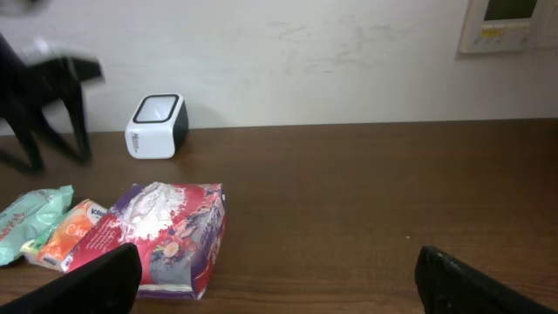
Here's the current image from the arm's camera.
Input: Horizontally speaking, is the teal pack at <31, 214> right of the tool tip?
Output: no
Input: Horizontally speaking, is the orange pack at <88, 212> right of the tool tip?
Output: no
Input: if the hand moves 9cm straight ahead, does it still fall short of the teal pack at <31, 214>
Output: yes
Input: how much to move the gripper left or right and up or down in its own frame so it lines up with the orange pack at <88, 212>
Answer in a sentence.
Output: Shift 21.2cm left and 11.7cm down.
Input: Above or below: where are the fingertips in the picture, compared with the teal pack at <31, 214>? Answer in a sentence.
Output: In the picture, the fingertips are below the teal pack at <31, 214>.
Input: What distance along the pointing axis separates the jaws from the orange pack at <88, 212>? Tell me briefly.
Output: Around 18.6cm to go.
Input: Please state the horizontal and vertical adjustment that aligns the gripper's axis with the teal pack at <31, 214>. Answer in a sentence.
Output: Move 29.4cm left and 13.1cm down.
